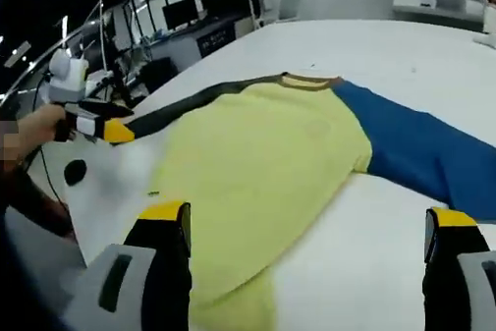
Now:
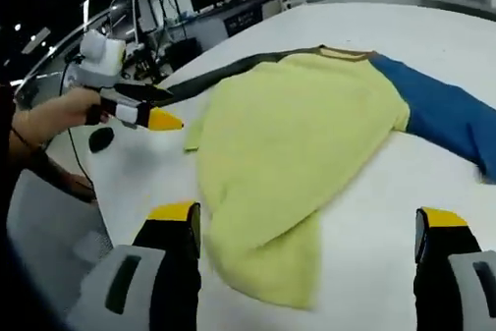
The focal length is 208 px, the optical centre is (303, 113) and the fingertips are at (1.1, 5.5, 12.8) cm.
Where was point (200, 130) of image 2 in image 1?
[162, 171]
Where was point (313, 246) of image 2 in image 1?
[268, 300]
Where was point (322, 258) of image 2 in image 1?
[278, 311]
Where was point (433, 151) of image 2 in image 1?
[398, 192]
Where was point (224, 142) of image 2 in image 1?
[183, 187]
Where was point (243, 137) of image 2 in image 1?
[201, 182]
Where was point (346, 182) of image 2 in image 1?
[301, 234]
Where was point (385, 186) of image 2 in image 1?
[343, 235]
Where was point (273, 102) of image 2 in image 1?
[231, 141]
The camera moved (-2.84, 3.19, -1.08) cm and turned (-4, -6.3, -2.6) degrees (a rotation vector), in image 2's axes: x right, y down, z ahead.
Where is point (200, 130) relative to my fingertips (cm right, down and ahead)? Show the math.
Same point in image 1: (162, 171)
Lens distortion: too large to triangulate
Depth ≈ 28.7 cm
Right of the camera ≈ -15.5 cm
Down from the camera ≈ 2.5 cm
From the fingertips = (right, down, depth) - fingertips = (-15.5, 2.5, 28.7) - (1.1, 5.5, 12.8) = (-16.6, -3.0, 15.9) cm
Between the fingers? no
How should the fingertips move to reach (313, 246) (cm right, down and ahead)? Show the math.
Same point in image 1: (268, 300)
Lens distortion: too large to triangulate
Depth ≈ 14.0 cm
Right of the camera ≈ 0.8 cm
Down from the camera ≈ 10.5 cm
From the fingertips = (right, down, depth) - fingertips = (0.8, 10.5, 14.0) - (1.1, 5.5, 12.8) = (-0.3, 5.0, 1.2) cm
Between the fingers? no
